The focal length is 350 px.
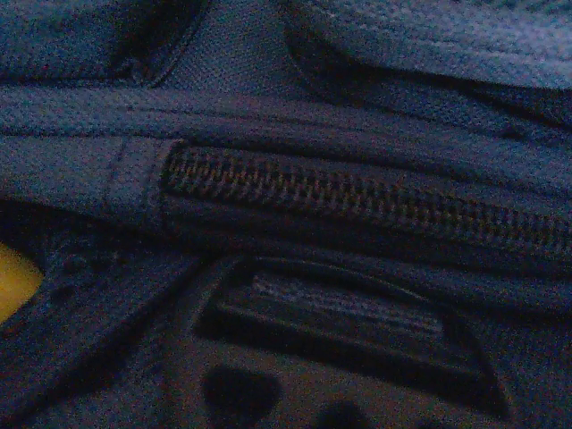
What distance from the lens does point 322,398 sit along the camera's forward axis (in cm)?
5.2

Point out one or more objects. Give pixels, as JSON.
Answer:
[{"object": "zipper", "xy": [357, 201]}]

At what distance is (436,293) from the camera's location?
0.083 m

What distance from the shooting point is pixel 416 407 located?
0.053 meters

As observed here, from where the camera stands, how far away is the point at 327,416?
0.170 ft

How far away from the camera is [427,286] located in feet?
0.273
